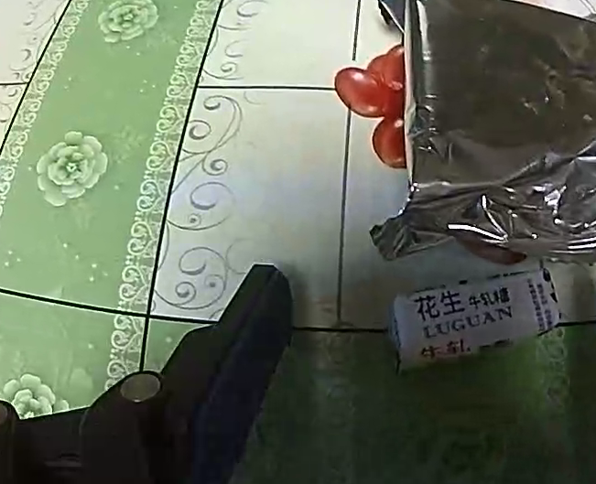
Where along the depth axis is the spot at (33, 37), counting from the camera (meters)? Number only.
0.178
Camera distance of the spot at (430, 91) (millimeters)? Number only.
122
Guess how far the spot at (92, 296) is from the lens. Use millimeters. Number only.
138
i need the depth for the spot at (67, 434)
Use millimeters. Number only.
84
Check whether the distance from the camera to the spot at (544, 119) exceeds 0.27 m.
No
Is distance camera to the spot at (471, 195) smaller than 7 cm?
No
